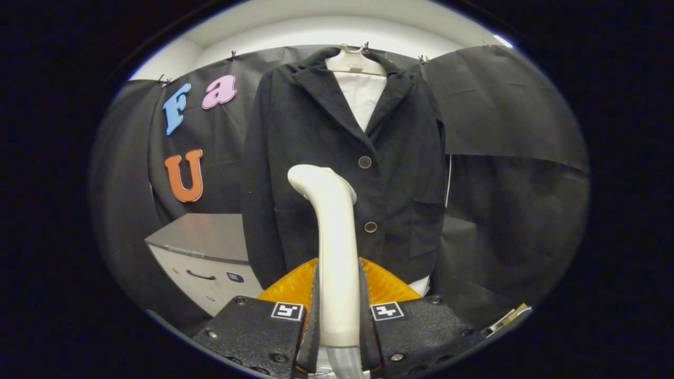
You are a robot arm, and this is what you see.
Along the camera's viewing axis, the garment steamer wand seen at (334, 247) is 11.9 centimeters out.
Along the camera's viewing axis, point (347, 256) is 11.6 centimeters out.
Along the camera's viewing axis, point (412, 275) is 31.7 centimeters out.
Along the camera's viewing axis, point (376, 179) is 28.7 centimeters out.
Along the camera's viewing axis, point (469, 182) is 67.0 centimeters out.
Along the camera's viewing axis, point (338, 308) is 8.3 centimeters out.
